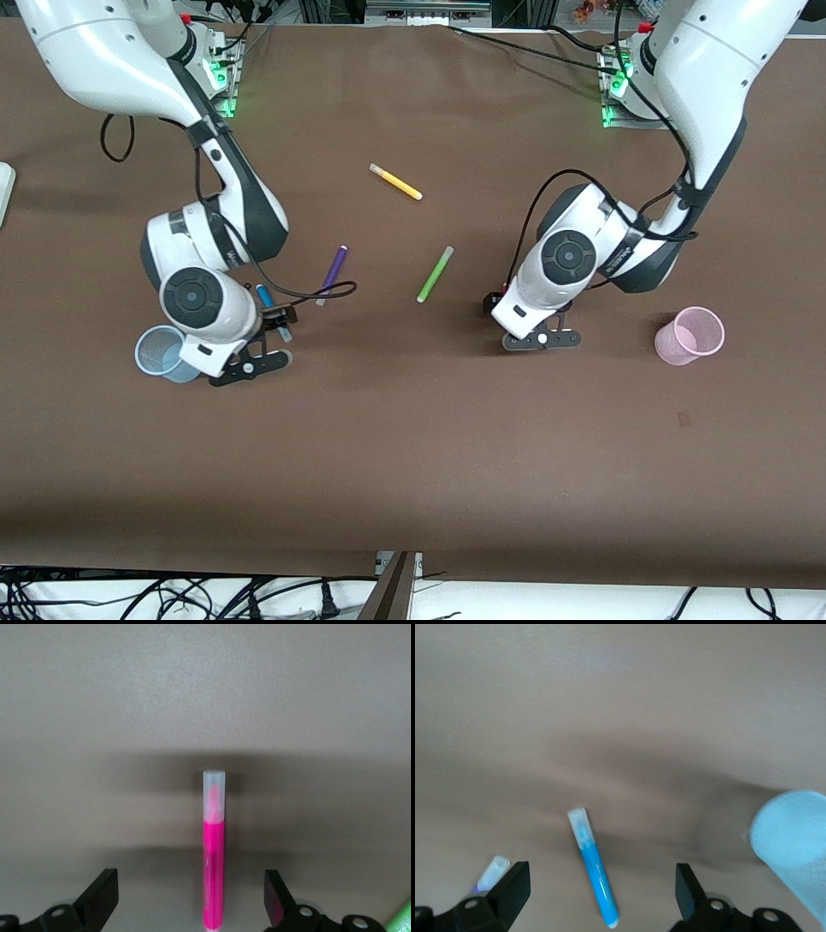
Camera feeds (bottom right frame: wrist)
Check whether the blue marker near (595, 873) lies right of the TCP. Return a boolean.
False
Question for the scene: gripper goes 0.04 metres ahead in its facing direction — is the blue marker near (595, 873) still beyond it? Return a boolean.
True
